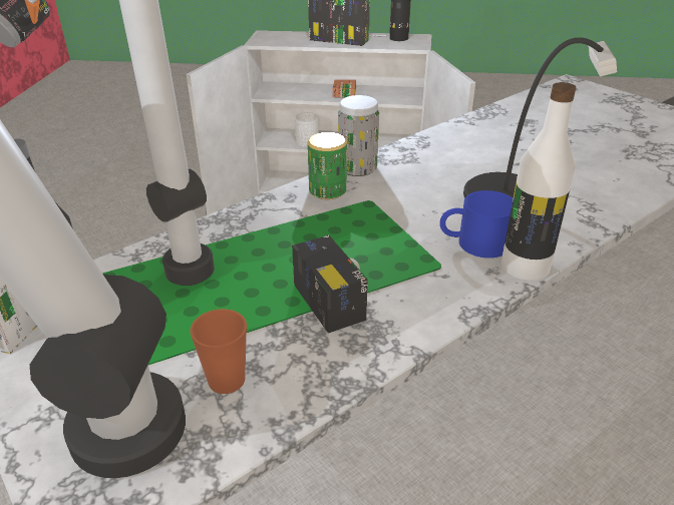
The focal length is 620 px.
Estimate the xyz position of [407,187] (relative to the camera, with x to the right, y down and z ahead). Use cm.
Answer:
(13.9, -12.8, 123.2)

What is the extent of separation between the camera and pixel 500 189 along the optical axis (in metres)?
1.188

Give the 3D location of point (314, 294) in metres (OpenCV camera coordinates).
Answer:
(-0.033, 0.060, 0.896)

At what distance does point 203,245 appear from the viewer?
100.6 cm

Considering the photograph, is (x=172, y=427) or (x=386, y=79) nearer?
(x=172, y=427)

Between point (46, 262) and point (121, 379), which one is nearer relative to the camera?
point (46, 262)

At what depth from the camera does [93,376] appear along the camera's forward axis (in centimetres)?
61.1

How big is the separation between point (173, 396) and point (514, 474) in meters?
1.244

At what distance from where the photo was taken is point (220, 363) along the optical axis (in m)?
0.757

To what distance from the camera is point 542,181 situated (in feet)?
2.931

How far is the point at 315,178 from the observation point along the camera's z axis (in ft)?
3.854

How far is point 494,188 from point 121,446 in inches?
31.95

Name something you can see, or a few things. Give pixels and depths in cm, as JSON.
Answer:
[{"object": "cup", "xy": [223, 358], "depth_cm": 75.2}, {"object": "box", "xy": [330, 283], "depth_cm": 85.7}, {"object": "bottle", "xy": [542, 192], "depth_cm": 90.3}, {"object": "mug", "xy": [479, 227], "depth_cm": 101.3}]

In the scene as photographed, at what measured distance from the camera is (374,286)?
976 mm

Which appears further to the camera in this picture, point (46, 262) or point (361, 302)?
point (361, 302)

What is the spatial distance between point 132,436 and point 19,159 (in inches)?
13.27

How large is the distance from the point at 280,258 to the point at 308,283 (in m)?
0.144

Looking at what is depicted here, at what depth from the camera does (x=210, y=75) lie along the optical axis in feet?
5.951
